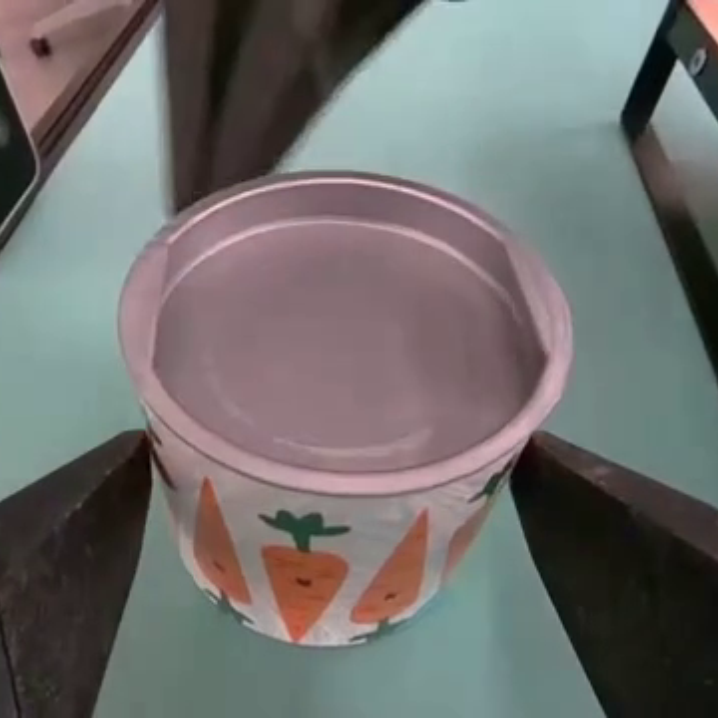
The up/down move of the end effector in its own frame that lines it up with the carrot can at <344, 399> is 17 millimetres up.
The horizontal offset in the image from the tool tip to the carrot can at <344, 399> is 2 millimetres to the left.
